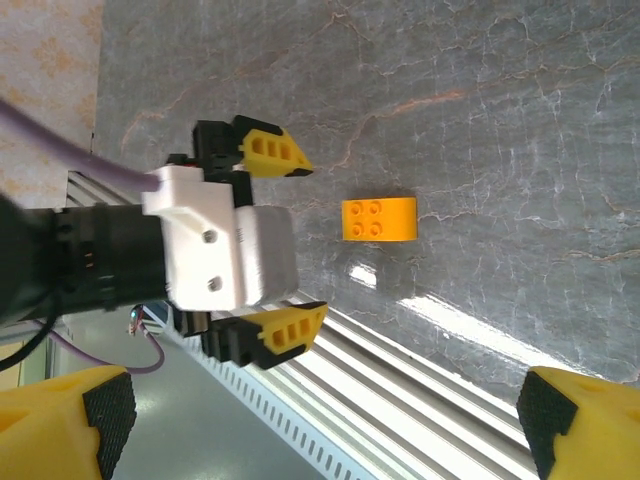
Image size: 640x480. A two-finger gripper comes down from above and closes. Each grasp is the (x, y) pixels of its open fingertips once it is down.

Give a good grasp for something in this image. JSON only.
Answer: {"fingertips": [[380, 185], [382, 253]]}

